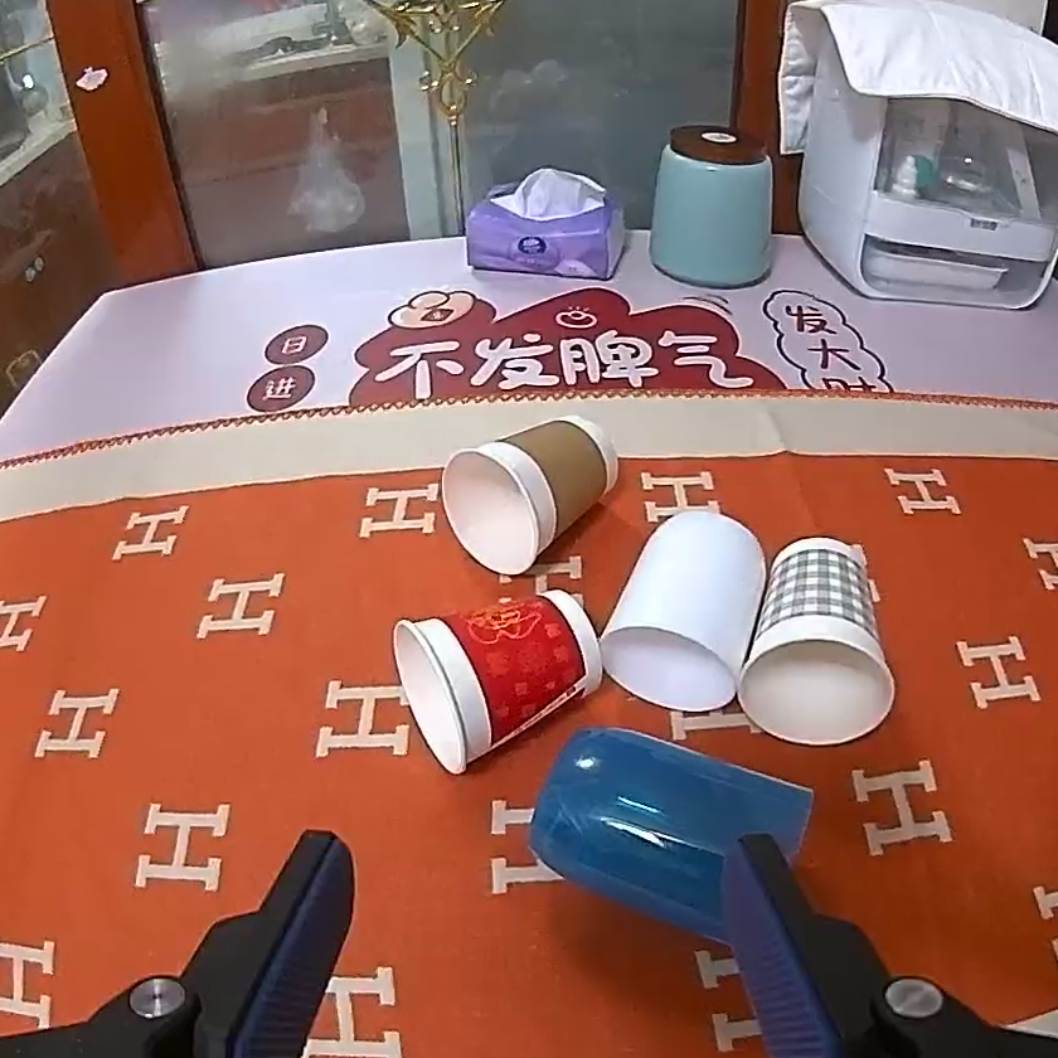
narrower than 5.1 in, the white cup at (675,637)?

Yes.

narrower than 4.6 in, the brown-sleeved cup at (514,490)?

Yes.

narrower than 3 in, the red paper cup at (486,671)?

Yes.

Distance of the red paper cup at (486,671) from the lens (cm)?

Around 32.9 cm.

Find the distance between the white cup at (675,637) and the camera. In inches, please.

Around 13.6 in.

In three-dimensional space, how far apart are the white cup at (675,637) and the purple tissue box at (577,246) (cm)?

Around 46.2 cm.

